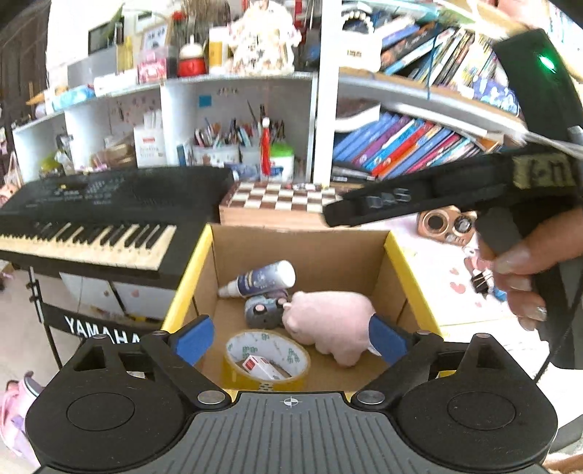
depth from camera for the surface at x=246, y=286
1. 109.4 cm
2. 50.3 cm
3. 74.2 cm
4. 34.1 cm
4. 34.1 cm
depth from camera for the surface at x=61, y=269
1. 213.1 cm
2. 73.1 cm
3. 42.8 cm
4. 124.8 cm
3. 42.8 cm
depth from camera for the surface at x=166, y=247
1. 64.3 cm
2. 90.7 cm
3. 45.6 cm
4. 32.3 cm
3. 45.6 cm
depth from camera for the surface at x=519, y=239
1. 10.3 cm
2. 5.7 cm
1. 10.3 cm
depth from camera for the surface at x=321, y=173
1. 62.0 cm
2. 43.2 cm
1. 62.0 cm
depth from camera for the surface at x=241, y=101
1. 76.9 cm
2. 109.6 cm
1. 76.9 cm
